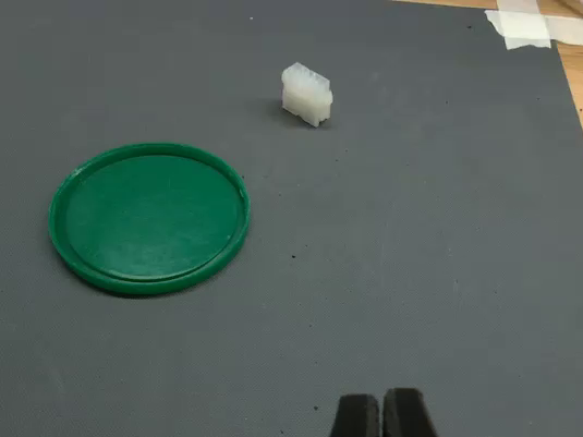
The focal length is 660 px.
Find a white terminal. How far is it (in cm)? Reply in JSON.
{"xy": [306, 94], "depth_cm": 34.4}
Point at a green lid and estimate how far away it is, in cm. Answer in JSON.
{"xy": [150, 219], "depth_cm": 30.1}
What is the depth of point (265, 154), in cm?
34.0
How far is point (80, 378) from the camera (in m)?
0.25
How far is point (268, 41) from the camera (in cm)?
40.2
